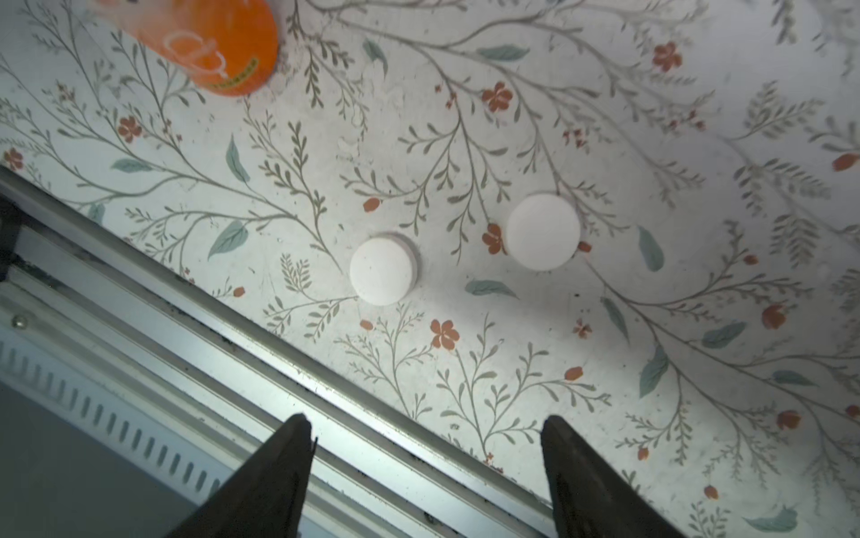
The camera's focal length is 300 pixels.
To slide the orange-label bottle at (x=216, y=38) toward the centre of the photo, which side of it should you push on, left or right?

Left.

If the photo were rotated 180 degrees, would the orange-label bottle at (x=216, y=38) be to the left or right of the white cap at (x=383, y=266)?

Right.

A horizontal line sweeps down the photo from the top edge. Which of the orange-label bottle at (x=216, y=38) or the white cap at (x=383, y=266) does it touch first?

The orange-label bottle.

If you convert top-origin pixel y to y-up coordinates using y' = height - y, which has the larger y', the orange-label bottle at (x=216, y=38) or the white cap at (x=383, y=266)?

The orange-label bottle.

